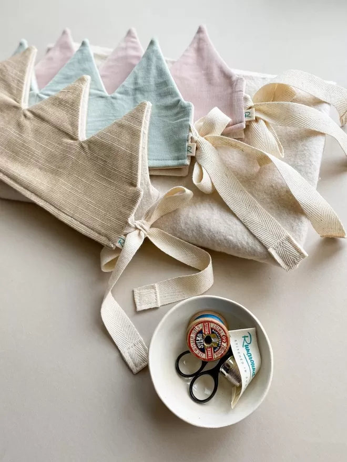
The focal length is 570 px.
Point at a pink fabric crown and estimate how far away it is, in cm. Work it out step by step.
Location: (185, 73)
Opposite edges: (58, 41), (242, 92)
Apparent size = √((242 - 58)² + (92 - 41)²) = 191 px
Real size ≈ 17.7 cm
Distance = focal length · real size / apparent size = 570 · 17.7 / 191 = 52.8 cm
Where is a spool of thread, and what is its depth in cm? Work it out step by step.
Location: (207, 336)
Opposite edges: (204, 311), (212, 360)
Apparent size = √((212 - 204)² + (360 - 311)²) = 50 px
Real size ≈ 3.8 cm
Distance = focal length · real size / apparent size = 570 · 3.8 / 50 = 43.3 cm
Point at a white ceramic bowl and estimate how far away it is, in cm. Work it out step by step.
Location: (180, 386)
Opposite edges: (182, 302), (228, 424)
Apparent size = √((228 - 182)² + (424 - 302)²) = 130 px
Real size ≈ 10.3 cm
Distance = focal length · real size / apparent size = 570 · 10.3 / 130 = 45.2 cm
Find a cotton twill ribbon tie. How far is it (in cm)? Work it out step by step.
Location: (151, 290)
Opposite edges: (123, 356), (184, 188)
Apparent size = √((184 - 123)² + (356 - 188)²) = 179 px
Real size ≈ 15.2 cm
Distance = focal length · real size / apparent size = 570 · 15.2 / 179 = 48.4 cm
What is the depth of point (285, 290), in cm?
48.1
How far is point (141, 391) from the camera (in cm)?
46.3
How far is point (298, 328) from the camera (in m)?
0.471
